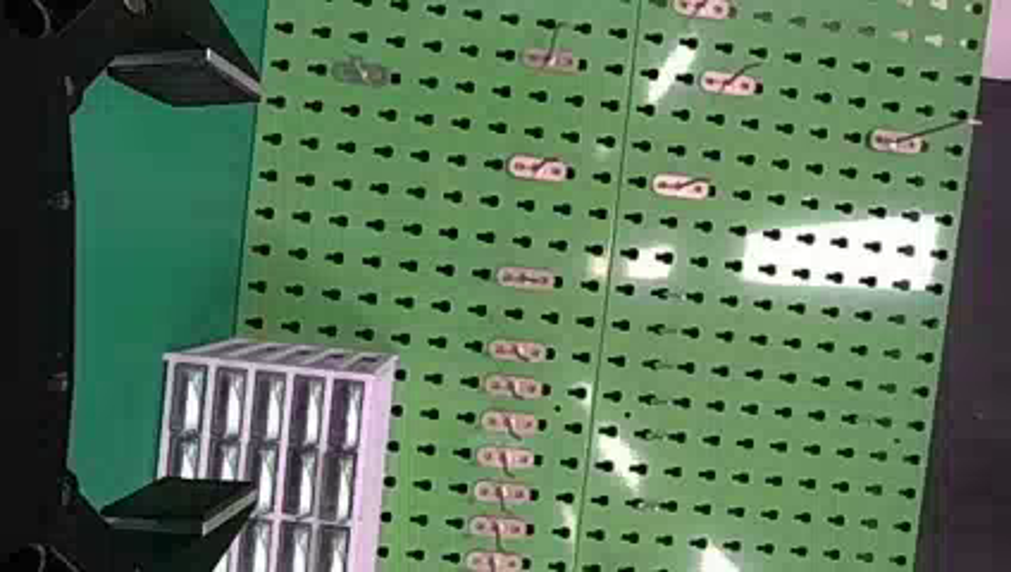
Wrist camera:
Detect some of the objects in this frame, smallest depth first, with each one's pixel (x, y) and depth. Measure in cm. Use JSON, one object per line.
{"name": "white plastic drawer organizer", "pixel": [308, 425], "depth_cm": 52.5}
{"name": "green metal pegboard", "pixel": [652, 291], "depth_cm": 71.1}

